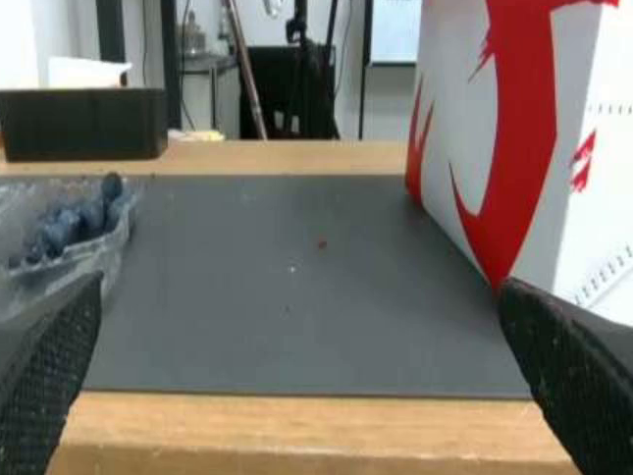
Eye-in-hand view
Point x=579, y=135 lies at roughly 24 centimeters from the camera.
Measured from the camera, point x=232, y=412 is 22 centimeters away.
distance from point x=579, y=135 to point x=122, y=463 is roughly 24 centimeters
